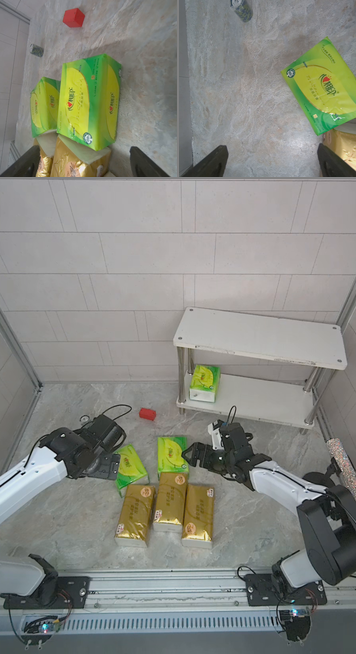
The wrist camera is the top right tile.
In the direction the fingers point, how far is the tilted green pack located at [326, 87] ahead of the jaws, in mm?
84mm
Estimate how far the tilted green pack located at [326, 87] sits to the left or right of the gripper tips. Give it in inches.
3.4in right
